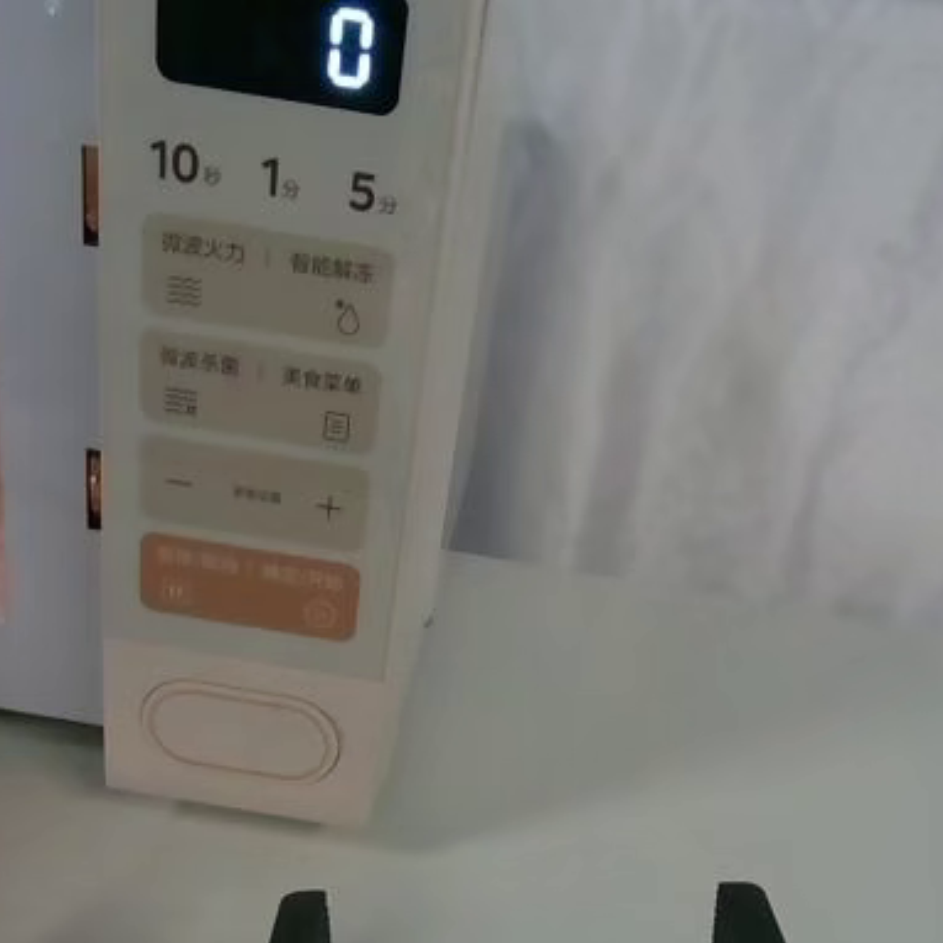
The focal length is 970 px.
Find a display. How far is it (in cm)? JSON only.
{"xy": [333, 52], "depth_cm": 20.1}
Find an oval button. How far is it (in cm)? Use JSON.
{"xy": [227, 730], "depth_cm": 27.4}
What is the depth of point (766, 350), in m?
0.552
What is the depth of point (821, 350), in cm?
54.8
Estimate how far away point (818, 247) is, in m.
0.527
